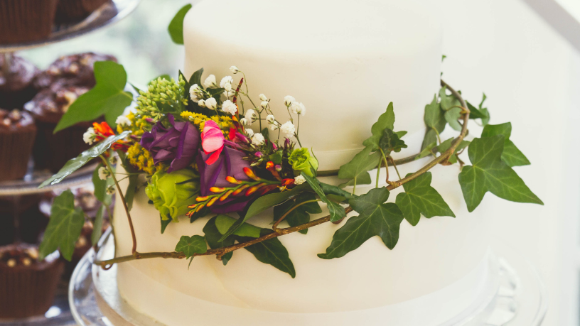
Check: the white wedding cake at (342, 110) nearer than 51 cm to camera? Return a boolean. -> False
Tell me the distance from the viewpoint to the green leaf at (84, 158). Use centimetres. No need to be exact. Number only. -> 75
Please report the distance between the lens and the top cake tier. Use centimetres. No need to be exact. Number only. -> 72
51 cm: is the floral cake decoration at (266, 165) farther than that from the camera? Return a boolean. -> True
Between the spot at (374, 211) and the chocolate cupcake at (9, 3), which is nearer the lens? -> spot at (374, 211)
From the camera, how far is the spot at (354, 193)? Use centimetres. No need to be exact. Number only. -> 72
